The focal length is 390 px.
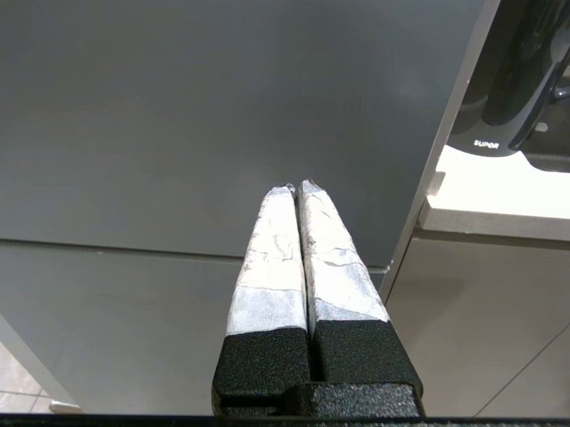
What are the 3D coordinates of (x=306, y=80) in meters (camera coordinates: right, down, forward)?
(0.017, -0.108, 0.318)

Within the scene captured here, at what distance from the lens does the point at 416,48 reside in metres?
0.304

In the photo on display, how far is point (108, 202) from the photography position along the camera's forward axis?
40.0 centimetres

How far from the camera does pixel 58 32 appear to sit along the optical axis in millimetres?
285

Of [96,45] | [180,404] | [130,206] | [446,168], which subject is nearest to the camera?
[96,45]

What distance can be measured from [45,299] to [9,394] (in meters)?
0.843

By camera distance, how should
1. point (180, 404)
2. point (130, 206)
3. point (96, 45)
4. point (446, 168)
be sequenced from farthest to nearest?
1. point (180, 404)
2. point (446, 168)
3. point (130, 206)
4. point (96, 45)

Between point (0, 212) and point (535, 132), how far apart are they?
0.734 m

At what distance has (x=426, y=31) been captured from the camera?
0.970 ft

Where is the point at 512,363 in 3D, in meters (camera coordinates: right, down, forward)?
(0.454, 0.302, 0.793)

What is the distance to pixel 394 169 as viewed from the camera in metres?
0.381

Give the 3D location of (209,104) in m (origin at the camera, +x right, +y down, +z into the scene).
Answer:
(-0.065, -0.094, 0.328)

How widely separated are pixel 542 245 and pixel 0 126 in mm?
672

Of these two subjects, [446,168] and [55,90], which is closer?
[55,90]

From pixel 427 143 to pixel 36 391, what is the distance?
1.280 meters

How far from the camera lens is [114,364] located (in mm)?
664

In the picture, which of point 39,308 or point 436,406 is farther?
point 436,406

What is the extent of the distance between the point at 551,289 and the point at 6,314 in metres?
0.846

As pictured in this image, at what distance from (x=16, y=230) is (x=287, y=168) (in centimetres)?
32.6

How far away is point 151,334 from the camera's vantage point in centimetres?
58.7

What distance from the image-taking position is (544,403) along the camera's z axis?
923 mm

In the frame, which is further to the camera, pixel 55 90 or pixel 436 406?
pixel 436 406

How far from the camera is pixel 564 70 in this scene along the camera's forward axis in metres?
0.537
